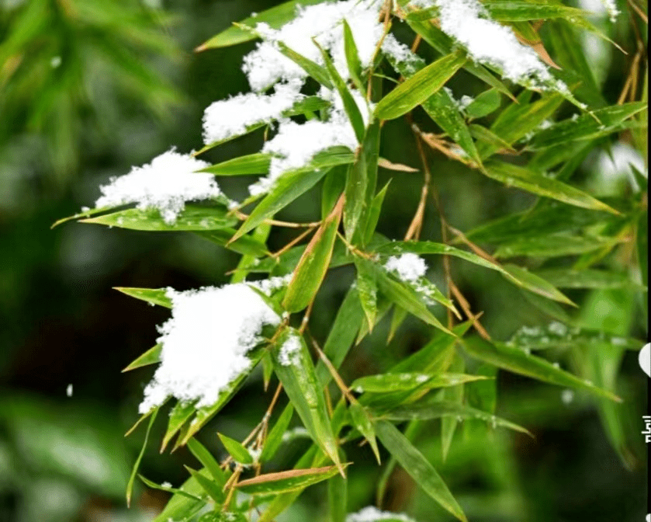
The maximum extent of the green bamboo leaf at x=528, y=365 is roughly 85 mm.
